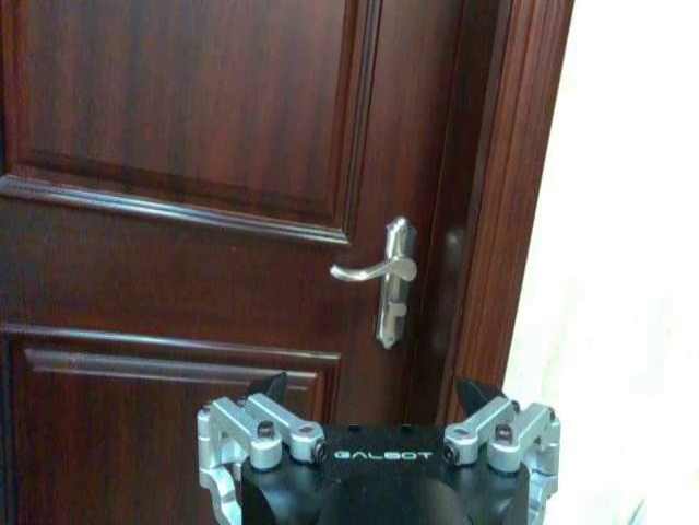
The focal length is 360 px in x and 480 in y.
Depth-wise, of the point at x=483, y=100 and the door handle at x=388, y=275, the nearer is the point at x=483, y=100.
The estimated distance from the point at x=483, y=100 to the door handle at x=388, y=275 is 20.3 cm.
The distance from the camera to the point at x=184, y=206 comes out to 45.3 cm.
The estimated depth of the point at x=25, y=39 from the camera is 39.4 cm.
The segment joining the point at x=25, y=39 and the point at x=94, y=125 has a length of 8.7 cm.
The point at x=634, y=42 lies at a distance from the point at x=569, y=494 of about 46.6 cm.
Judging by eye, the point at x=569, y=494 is 52.2 cm from the camera.
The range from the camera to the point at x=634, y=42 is 42.8 cm.
